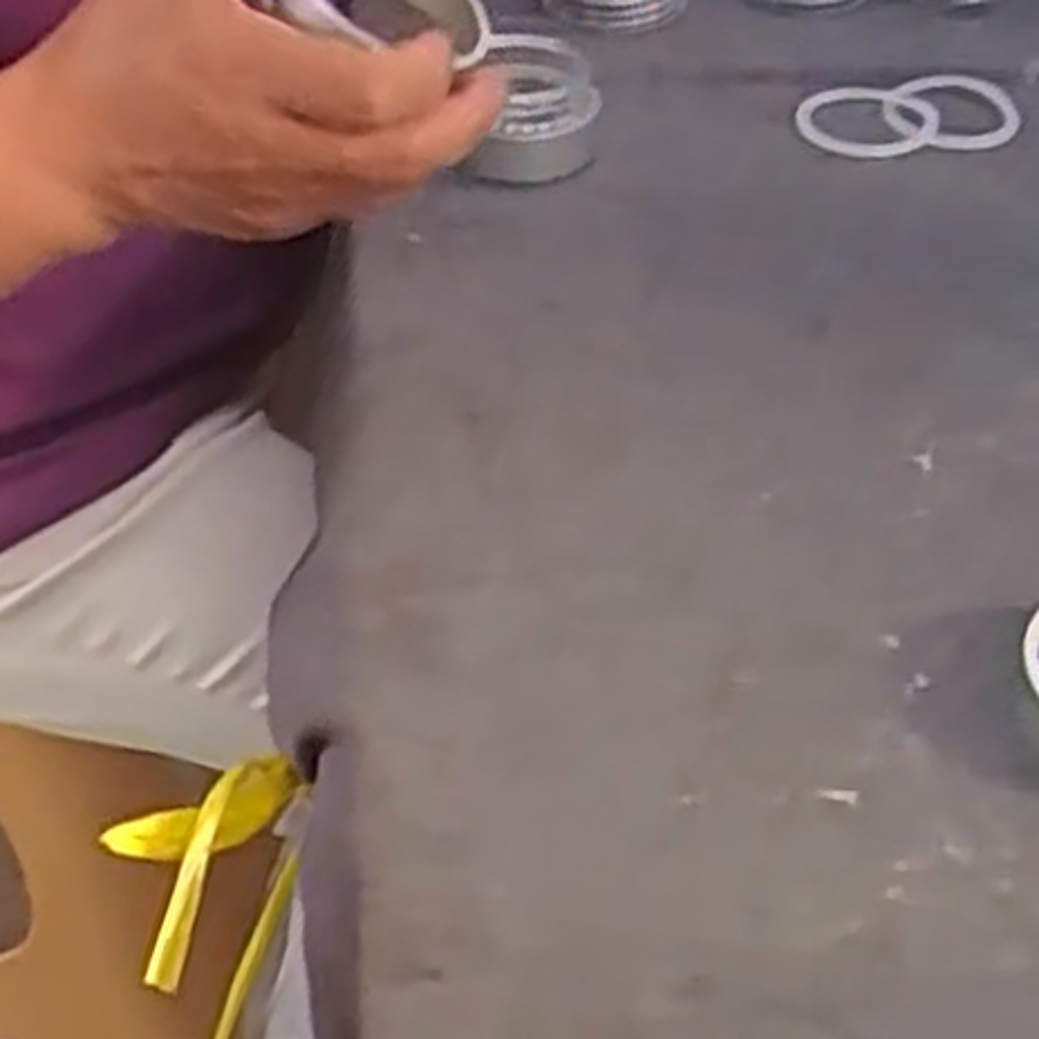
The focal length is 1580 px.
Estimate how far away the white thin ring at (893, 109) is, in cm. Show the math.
Opposite edges: (793, 122), (940, 122)
Physical size ≈ 5.9 cm
Size in the image = 940 - 793 = 147 px
Depth = focal length * physical size / size in the image = 1580 * 5.9 / 147 = 63.4 cm
